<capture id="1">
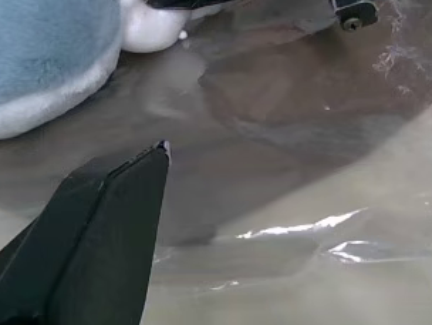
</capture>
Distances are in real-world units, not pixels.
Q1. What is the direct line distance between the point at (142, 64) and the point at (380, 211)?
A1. 111 mm

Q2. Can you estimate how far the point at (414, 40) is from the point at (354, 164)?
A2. 69 mm

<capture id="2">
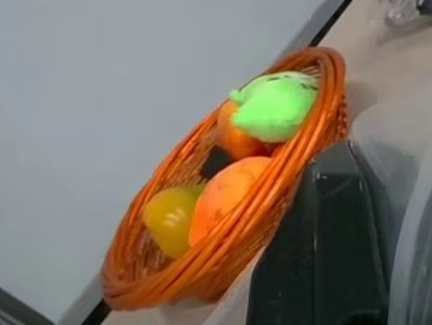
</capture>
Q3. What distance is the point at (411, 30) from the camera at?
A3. 496 mm

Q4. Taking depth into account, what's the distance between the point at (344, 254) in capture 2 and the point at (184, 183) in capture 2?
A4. 508 mm

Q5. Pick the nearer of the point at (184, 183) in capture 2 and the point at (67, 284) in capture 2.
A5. The point at (184, 183) in capture 2

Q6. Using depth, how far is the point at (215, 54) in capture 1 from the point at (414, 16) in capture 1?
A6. 93 mm

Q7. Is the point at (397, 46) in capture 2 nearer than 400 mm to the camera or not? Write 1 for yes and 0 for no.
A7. 0

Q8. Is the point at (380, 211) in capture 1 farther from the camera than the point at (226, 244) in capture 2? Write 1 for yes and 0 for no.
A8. 0

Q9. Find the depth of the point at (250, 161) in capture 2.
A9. 428 mm

